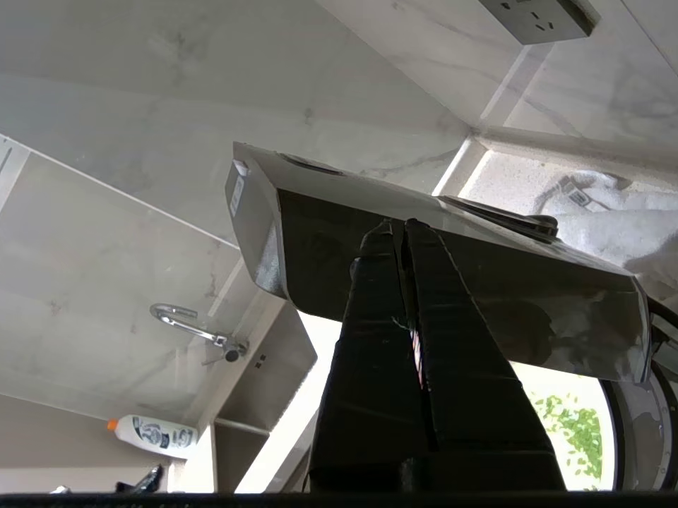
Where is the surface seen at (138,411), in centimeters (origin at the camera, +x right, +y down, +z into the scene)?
(-63.7, 50.3, 147.2)

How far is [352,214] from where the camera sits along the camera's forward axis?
0.167 metres

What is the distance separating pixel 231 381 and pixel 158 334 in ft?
0.881

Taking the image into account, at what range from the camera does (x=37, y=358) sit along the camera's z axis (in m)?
1.328

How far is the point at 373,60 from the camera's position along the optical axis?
779mm

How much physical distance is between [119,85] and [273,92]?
0.228 meters

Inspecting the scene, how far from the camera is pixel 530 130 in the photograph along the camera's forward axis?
0.678 metres

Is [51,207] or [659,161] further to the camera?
[51,207]

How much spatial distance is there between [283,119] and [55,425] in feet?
3.646

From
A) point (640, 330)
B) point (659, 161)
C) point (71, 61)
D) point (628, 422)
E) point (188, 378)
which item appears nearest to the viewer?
point (640, 330)

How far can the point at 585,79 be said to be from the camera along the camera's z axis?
1.425ft

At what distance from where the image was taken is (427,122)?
842mm

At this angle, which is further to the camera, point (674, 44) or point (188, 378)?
point (188, 378)

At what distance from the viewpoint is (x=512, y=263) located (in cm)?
20.2

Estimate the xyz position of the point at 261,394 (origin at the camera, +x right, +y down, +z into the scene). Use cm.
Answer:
(-25.0, 45.9, 148.5)

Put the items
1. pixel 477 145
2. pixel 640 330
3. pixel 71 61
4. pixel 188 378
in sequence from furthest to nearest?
pixel 188 378 > pixel 477 145 > pixel 71 61 > pixel 640 330

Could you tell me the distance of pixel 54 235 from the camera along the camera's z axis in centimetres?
123.1

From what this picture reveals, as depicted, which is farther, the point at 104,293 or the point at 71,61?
the point at 104,293

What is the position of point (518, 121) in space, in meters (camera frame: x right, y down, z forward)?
(0.272, -0.201, 0.668)

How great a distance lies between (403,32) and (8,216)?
1102 millimetres

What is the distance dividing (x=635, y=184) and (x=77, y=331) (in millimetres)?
1402

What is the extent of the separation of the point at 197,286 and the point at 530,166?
1018 mm

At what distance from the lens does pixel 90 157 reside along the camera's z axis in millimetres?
716
